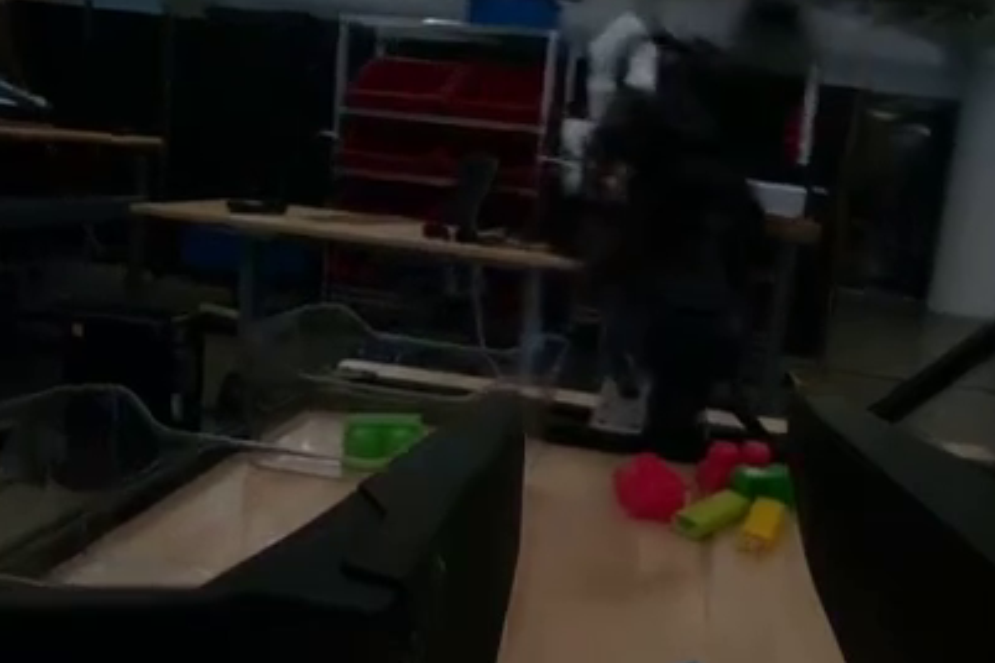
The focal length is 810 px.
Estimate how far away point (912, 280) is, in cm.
440.9
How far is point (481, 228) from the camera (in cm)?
326.8
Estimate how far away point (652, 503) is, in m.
0.629
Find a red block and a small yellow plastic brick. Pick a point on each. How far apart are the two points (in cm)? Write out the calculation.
Red block: pixel (649, 486), depth ≈ 63.5 cm
Small yellow plastic brick: pixel (766, 518), depth ≈ 62.3 cm
Difference across the image ≈ 9.2 cm
Depth difference = 63.5 - 62.3 = 1.2 cm
Straight-line distance = √(difference across the image² + depth difference²) = √(9.2² + 1.2²) = 9.3 cm
